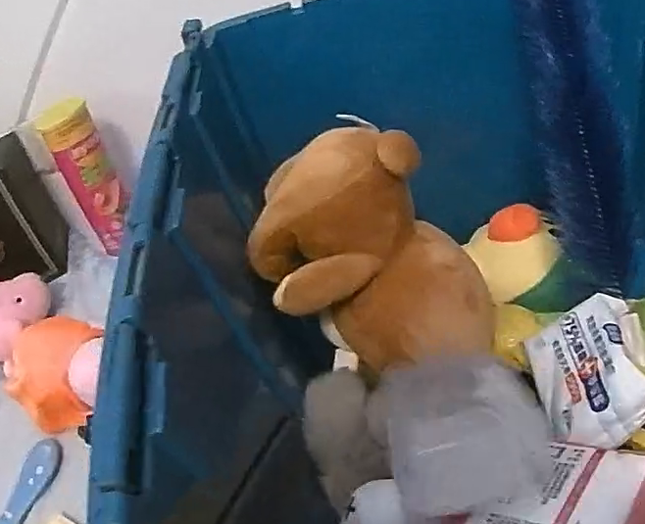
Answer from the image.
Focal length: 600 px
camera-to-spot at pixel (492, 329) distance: 14.5 inches
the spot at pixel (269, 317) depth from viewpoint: 14.1 inches
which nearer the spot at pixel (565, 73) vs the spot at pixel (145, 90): The spot at pixel (565, 73)
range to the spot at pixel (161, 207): 10.4 inches
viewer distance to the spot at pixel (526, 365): 14.8 inches
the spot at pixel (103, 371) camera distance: 7.7 inches
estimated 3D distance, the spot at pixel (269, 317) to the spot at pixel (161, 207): 4.6 inches
